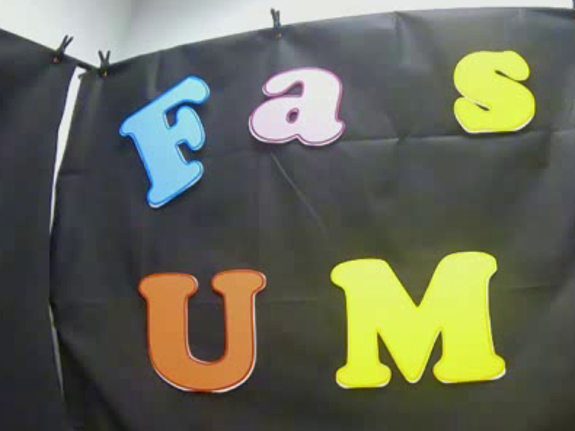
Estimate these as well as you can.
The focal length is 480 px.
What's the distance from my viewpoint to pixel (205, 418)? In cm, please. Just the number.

92.6

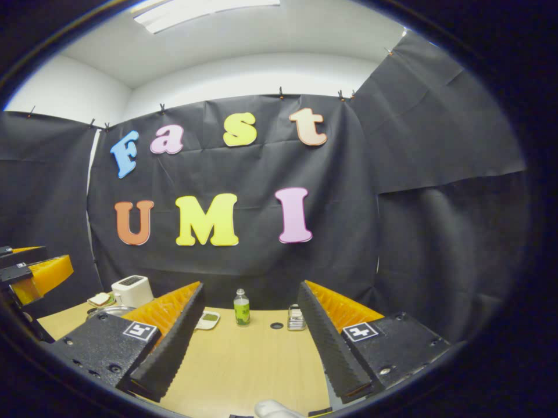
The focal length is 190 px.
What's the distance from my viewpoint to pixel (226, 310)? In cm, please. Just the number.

74.5

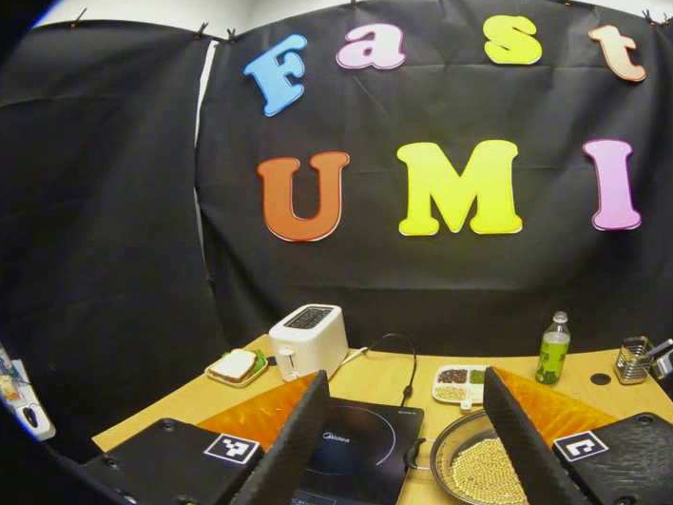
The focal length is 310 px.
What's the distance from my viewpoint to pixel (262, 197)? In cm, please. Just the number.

96.7

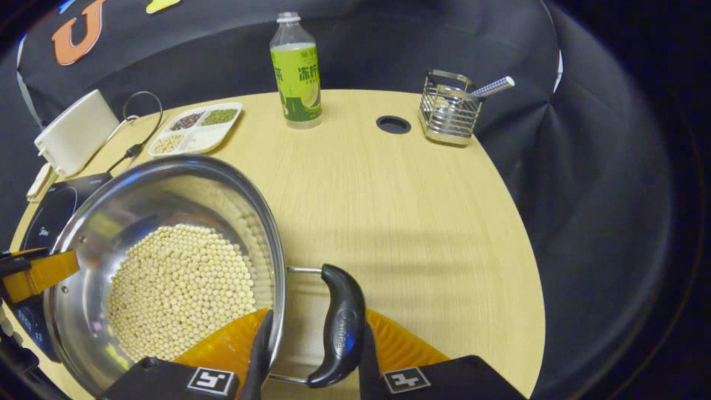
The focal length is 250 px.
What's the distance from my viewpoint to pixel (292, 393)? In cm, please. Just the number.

12.6

